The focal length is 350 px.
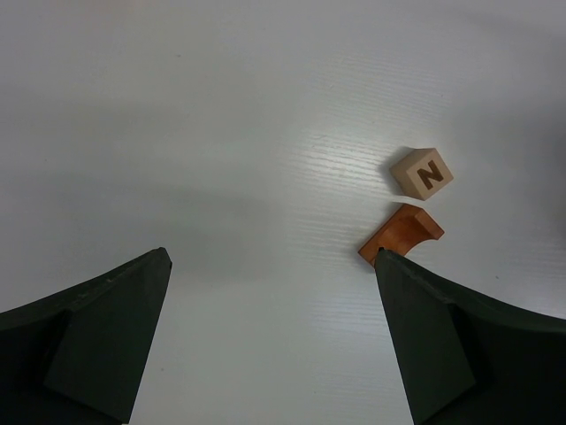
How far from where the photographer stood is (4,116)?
0.252m

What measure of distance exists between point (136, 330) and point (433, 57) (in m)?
0.289

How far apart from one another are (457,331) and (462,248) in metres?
0.260

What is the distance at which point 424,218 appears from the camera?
0.888ft

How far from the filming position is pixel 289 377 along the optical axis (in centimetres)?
31.2

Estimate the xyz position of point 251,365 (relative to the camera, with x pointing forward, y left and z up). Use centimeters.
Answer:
(30.6, 3.1, -13.5)

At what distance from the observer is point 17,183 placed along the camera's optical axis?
26.0cm

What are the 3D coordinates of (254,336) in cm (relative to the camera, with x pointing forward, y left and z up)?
(30.1, 2.8, -10.7)

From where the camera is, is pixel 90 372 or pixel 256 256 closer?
pixel 90 372

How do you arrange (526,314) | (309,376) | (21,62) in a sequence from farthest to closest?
1. (309,376)
2. (21,62)
3. (526,314)

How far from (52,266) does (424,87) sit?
0.333 m

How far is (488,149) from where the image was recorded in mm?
298

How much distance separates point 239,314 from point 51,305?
0.727 ft

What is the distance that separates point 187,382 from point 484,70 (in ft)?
1.203

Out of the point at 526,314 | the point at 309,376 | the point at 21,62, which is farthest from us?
the point at 309,376

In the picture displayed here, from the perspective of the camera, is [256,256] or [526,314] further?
[256,256]

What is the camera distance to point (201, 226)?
0.281 m

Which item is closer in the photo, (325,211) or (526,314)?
(526,314)

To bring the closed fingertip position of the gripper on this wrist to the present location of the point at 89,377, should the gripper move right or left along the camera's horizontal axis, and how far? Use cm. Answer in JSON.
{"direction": "left", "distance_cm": 4.4}

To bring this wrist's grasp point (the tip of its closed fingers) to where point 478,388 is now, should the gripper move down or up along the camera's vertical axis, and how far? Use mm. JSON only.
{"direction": "down", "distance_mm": 18}

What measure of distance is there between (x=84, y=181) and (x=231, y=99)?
0.425 ft

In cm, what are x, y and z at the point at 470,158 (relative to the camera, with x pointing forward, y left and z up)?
(29.7, -15.9, 4.7)

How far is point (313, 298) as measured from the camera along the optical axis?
0.991ft

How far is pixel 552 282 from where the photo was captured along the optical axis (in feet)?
1.072

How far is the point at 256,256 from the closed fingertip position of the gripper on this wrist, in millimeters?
143

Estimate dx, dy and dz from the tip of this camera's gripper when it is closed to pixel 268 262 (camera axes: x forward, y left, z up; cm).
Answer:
(14.3, 0.8, -2.3)

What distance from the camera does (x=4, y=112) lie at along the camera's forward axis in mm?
252
